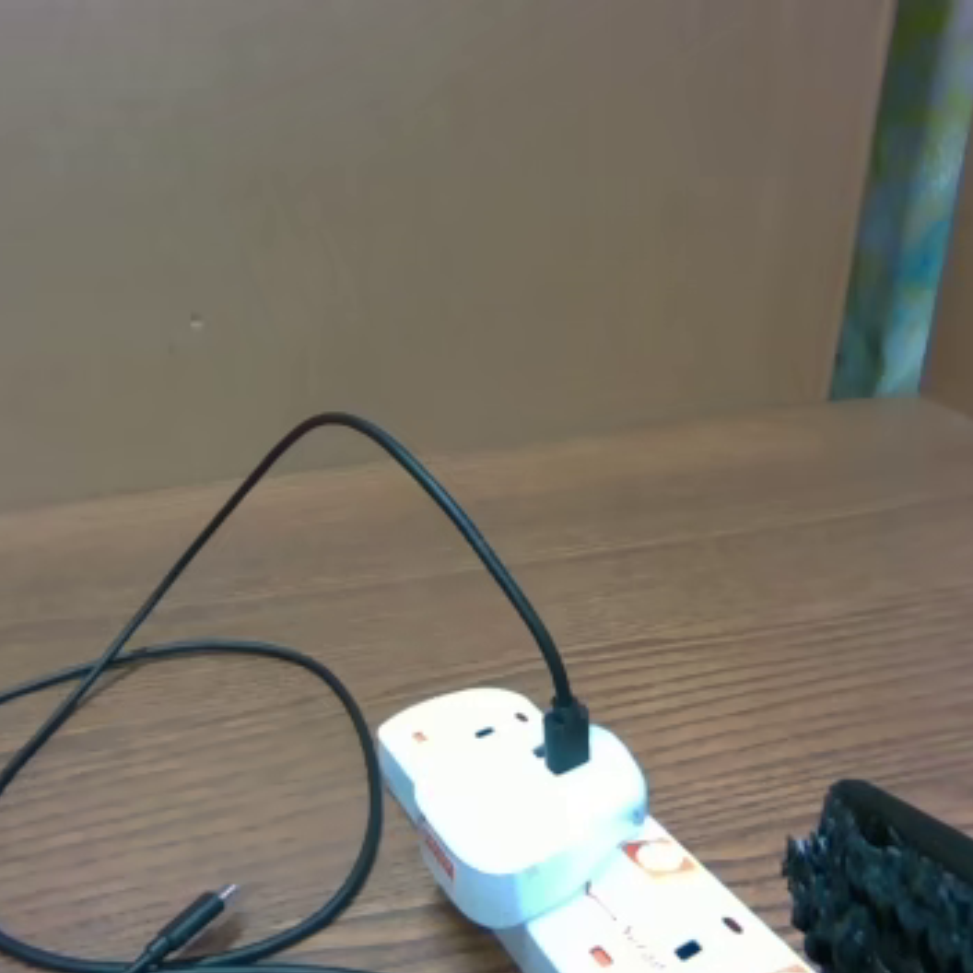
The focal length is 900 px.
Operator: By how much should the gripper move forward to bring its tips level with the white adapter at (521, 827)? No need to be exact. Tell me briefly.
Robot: 127 millimeters forward.
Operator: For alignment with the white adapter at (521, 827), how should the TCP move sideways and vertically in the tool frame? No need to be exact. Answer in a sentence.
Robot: The move is 40 millimeters to the right and 127 millimeters down.
